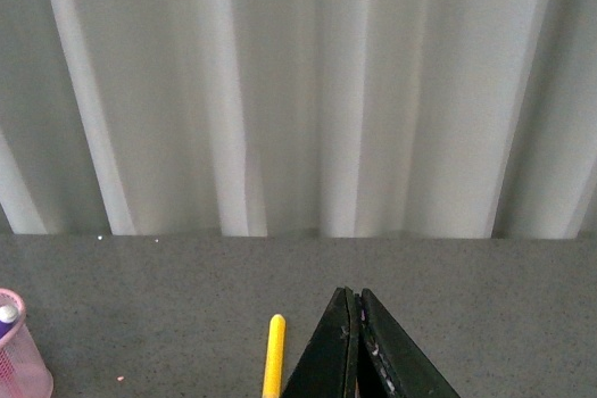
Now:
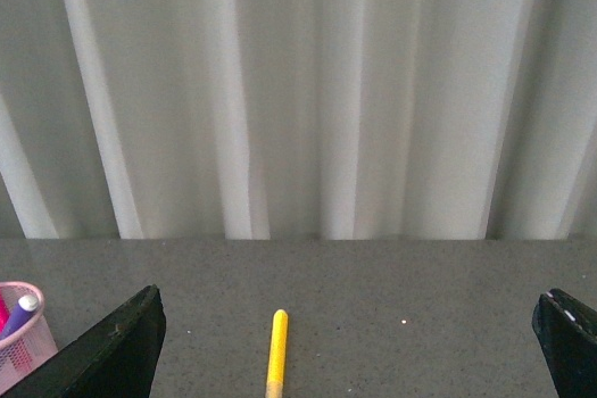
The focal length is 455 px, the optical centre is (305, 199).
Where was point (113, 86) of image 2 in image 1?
[100, 77]
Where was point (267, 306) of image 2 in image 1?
[264, 309]
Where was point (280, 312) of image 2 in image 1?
[277, 316]
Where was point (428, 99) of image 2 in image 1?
[434, 92]
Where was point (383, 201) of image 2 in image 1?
[386, 198]
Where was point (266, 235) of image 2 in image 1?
[263, 232]
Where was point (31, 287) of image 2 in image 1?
[11, 293]
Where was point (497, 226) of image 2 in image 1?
[503, 225]
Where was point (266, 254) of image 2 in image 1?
[263, 252]
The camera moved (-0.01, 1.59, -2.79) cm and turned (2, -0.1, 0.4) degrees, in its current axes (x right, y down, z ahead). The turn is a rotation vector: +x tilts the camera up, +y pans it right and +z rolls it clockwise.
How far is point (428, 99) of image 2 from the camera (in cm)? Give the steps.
In image 1: (434, 92)
Lens distortion: small
Corrected for the turn = (434, 92) rotated by (-2, 0.1, -0.4) degrees = (433, 108)
Disparity in y = 108 - 99 = 9 px, too small to triangulate
Depth ≈ 59.1 cm
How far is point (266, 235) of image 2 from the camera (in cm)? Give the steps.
In image 1: (263, 232)
Lens distortion: small
Corrected for the turn = (263, 232) rotated by (-2, 0.1, -0.4) degrees = (264, 248)
Disparity in y = 248 - 235 = 13 px
Pixels from centre = 248 - 199 = 49 px
Depth = (focal length × move down - pixels from centre × move ahead) / disparity = (455 × 1.59 - 49 × (-2.79)) / 13 = (723.45 - (-136.71)) / 13 = 860.16 / 13 = 66.2 cm
